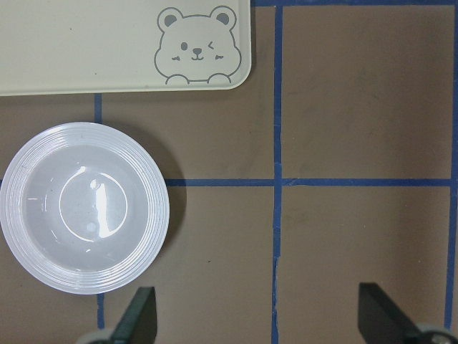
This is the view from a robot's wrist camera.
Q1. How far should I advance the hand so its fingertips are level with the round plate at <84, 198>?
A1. 28.9 cm.

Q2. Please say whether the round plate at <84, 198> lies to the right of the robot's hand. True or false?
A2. False.

